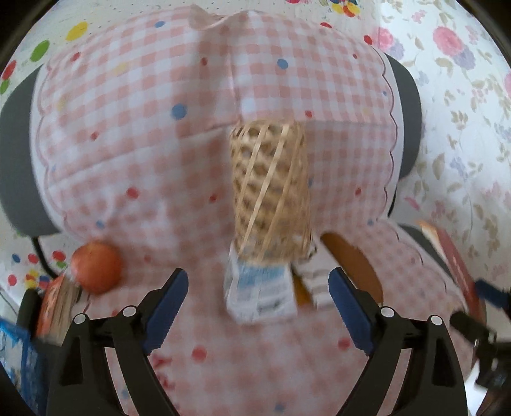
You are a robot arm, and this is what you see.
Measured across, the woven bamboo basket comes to 7 cm.
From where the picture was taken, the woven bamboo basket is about 15 cm away.
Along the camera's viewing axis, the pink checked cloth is 14 cm out.
